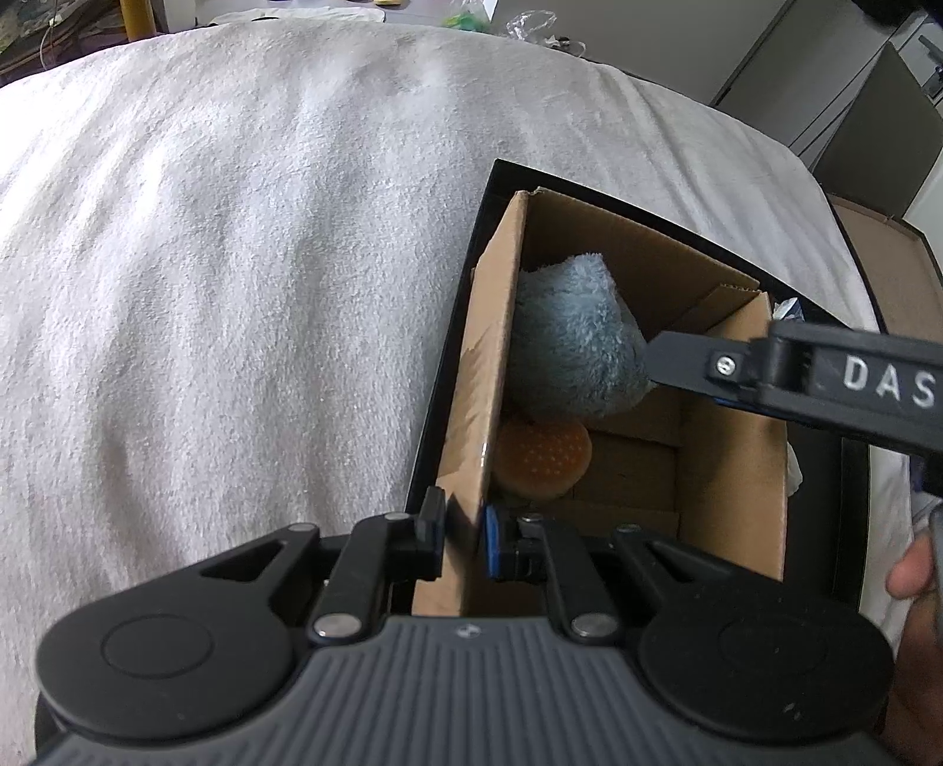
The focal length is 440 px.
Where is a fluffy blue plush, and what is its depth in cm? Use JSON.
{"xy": [577, 344], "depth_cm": 16.2}
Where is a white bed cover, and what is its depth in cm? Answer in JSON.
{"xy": [237, 216], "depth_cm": 25.4}
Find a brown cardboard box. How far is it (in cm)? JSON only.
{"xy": [685, 464], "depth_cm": 23.5}
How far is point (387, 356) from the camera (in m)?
0.239
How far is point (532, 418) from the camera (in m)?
0.190
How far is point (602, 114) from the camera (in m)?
0.385
